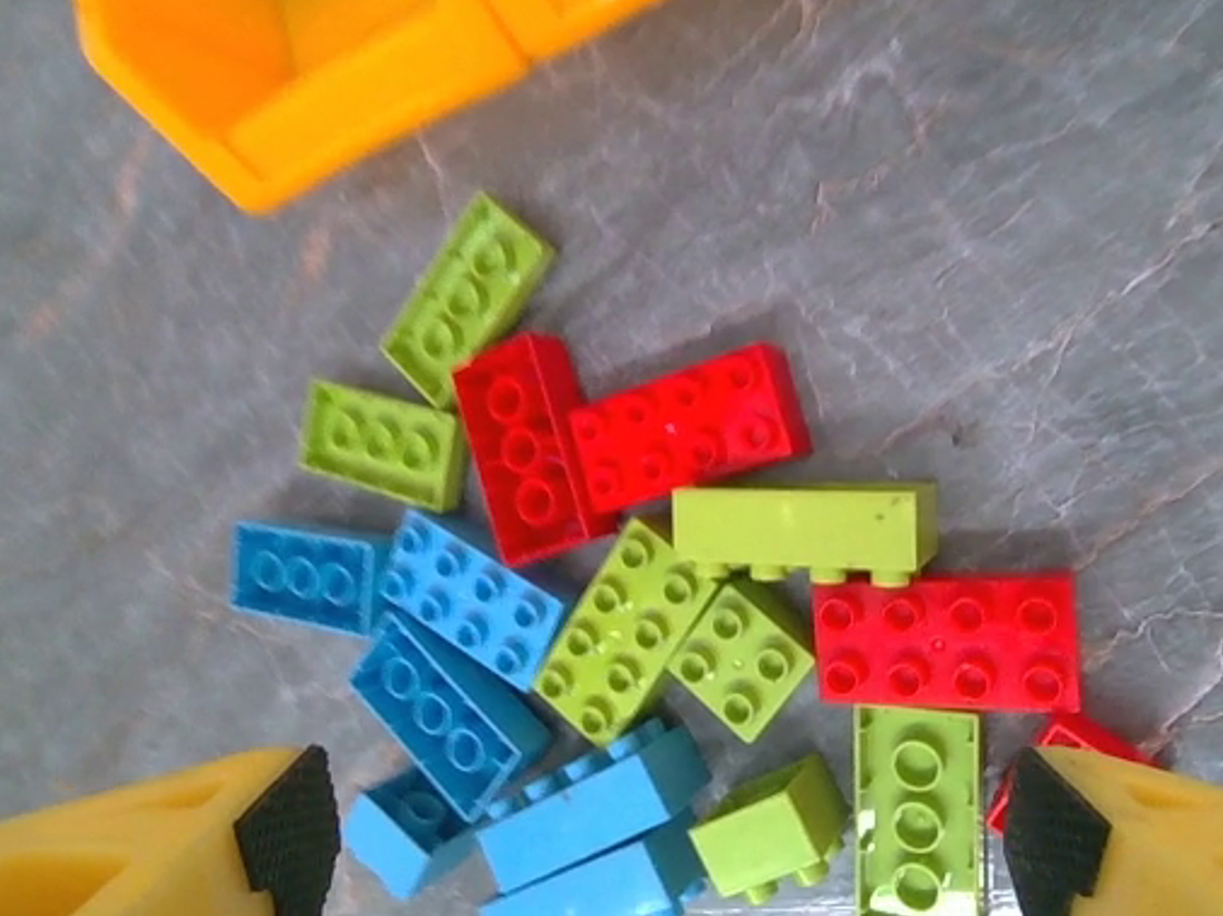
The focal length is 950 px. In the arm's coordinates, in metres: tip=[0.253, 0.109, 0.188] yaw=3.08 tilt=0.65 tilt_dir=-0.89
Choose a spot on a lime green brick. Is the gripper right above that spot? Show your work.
Lime green brick: at (914, 755)
Going straight down, the gripper lands at: (959, 584)
Gap right in the picture ≈ -0.013 m
Gap up in the picture ≈ -0.048 m
Picture right, in the arm's axes = (cos(yaw), sin(yaw)) = (cos(3.08), sin(3.08)) = (-0.998, 0.062)
Picture up, in the arm's axes = (-sin(yaw), cos(yaw)) = (-0.062, -0.998)
Move = gap right * picture right + gap up * picture up = -0.013 * (-0.998, 0.062) + (-0.048) * (-0.062, -0.998) = (0.016, 0.047) m
New position = tip + move = (0.253, 0.109) + (0.016, 0.047) = (0.269, 0.156) m
Distance to move = sqrt(0.016^2 + 0.047^2) = 0.050 m
Lined up (within 0.02 m)? 0.050 >= 0.02, so no
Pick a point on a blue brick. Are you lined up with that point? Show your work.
Blue brick: at (632, 786)
Going straight down, the gripper lands at: (959, 584)
Gap right in the picture ≈ -0.085 m
Gap up in the picture ≈ -0.059 m
Picture right, in the arm's axes = (cos(yaw), sin(yaw)) = (cos(3.08), sin(3.08)) = (-0.998, 0.062)
Picture up, in the arm's axes = (-sin(yaw), cos(yaw)) = (-0.062, -0.998)
Move = gap right * picture right + gap up * picture up = -0.085 * (-0.998, 0.062) + (-0.059) * (-0.062, -0.998) = (0.088, 0.054) m
New position = tip + move = (0.253, 0.109) + (0.088, 0.054) = (0.341, 0.163) m
Distance to move = sqrt(0.088^2 + 0.054^2) = 0.103 m
Lined up (within 0.02 m)? 0.103 >= 0.02, so no
